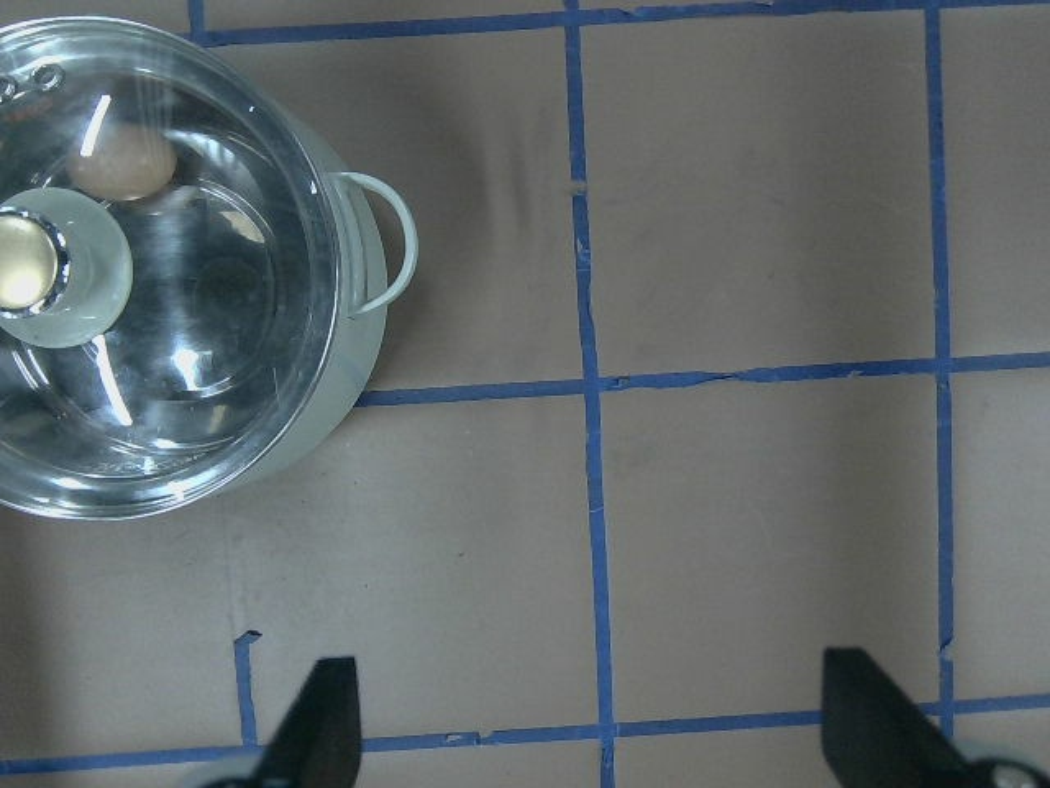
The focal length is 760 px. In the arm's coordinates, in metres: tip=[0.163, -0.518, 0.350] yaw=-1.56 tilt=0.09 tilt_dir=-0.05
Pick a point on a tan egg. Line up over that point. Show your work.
Tan egg: at (128, 164)
Going straight down, the gripper lands at: (546, 477)
Error right in the image ≈ -0.232 m
Error up in the image ≈ 0.190 m
Image right, in the arm's axes = (cos(yaw), sin(yaw)) = (cos(-1.56), sin(-1.56)) = (0.011, -1.000)
Image up, in the arm's axes = (-sin(yaw), cos(yaw)) = (1.000, 0.011)
Move = error right · image right + error up · image up = -0.232 · (0.011, -1.000) + 0.190 · (1.000, 0.011) = (0.187, 0.234) m
Goal = tip + move = (0.163, -0.518) + (0.187, 0.234) = (0.350, -0.284) m
Distance to move = √(0.187² + 0.234²) = 0.300 m
Lined up already (within 0.02 m)? 0.300 ≥ 0.02, so no
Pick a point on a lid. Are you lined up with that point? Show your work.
Lid: at (169, 242)
Going straight down, the gripper lands at: (546, 477)
Error right in the image ≈ -0.223 m
Error up in the image ≈ 0.151 m
Image right, in the arm's axes = (cos(yaw), sin(yaw)) = (cos(-1.56), sin(-1.56)) = (0.011, -1.000)
Image up, in the arm's axes = (-sin(yaw), cos(yaw)) = (1.000, 0.011)
Move = error right · image right + error up · image up = -0.223 · (0.011, -1.000) + 0.151 · (1.000, 0.011) = (0.149, 0.225) m
Goal = tip + move = (0.163, -0.518) + (0.149, 0.225) = (0.312, -0.293) m
Distance to move = √(0.149² + 0.225²) = 0.270 m
Lined up (within 0.02 m)? 0.270 ≥ 0.02, so no
